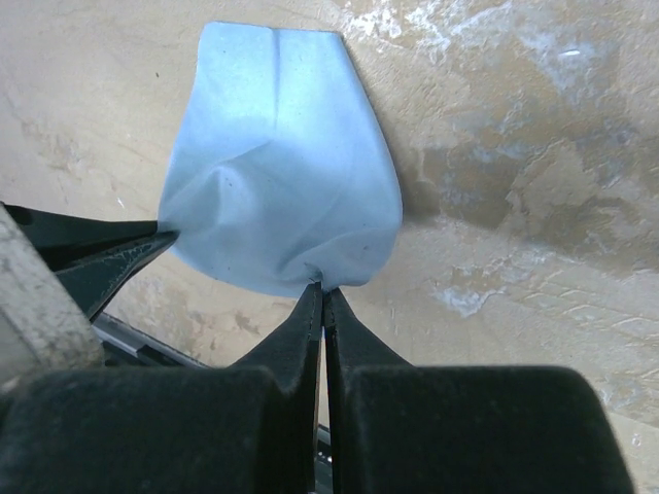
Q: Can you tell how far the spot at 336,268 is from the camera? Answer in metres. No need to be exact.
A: Approximately 0.14 m
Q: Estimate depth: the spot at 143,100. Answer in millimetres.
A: Approximately 238 mm
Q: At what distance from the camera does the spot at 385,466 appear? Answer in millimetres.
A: Approximately 29 mm
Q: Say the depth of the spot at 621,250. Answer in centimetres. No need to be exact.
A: Approximately 14 cm
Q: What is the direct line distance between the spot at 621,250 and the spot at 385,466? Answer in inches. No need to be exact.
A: Approximately 6 in
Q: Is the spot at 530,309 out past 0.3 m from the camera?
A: No
